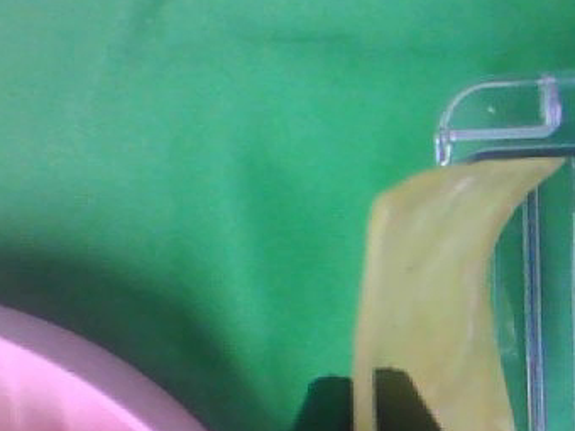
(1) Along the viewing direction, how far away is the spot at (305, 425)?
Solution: 10.1 centimetres.
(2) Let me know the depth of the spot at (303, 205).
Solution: 21.5 centimetres.
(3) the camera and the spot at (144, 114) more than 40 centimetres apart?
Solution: No.
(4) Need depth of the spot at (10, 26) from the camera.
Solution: 22.3 centimetres.
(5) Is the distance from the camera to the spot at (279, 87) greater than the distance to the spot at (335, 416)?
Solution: Yes.
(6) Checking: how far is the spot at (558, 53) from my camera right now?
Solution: 19.3 centimetres.
